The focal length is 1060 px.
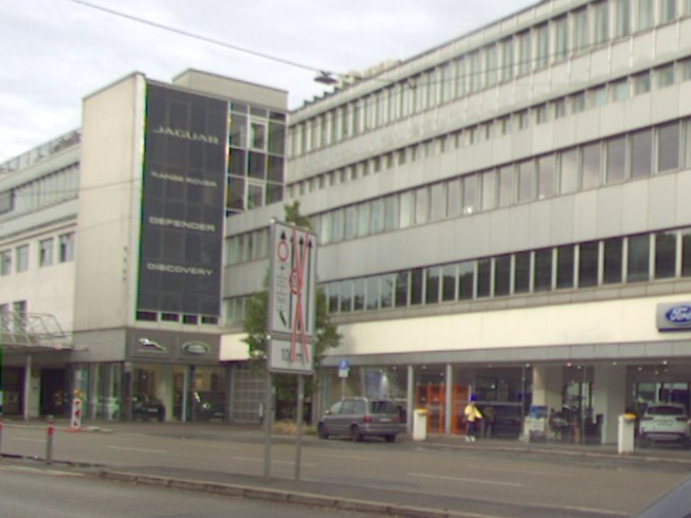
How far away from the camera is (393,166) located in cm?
5629

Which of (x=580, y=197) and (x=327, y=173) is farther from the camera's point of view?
(x=327, y=173)

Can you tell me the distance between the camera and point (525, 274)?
43094mm

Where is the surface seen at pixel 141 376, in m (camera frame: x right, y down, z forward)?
(-13.50, 7.92, 75.10)

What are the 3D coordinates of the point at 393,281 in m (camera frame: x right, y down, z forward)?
(2.41, 1.07, 53.02)

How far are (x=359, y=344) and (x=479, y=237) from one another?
32.9ft

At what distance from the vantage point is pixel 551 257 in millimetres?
42625

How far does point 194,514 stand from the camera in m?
12.8

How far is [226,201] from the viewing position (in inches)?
2754

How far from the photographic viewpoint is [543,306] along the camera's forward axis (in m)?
38.4

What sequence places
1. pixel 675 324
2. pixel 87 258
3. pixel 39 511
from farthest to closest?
pixel 87 258, pixel 675 324, pixel 39 511

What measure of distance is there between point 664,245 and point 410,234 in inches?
556

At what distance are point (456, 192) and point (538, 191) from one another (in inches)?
294

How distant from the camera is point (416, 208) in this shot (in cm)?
4919

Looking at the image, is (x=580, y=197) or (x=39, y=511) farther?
(x=580, y=197)

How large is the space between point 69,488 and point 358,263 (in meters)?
34.5

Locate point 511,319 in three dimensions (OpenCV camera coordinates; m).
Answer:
(6.33, 2.20, 39.91)

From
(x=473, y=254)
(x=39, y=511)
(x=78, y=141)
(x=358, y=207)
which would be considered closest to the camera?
(x=39, y=511)

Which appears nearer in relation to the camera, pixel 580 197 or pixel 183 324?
pixel 580 197

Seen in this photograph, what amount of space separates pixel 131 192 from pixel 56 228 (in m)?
11.9

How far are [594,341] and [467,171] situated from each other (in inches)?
420

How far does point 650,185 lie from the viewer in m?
34.1

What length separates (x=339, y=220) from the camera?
183ft
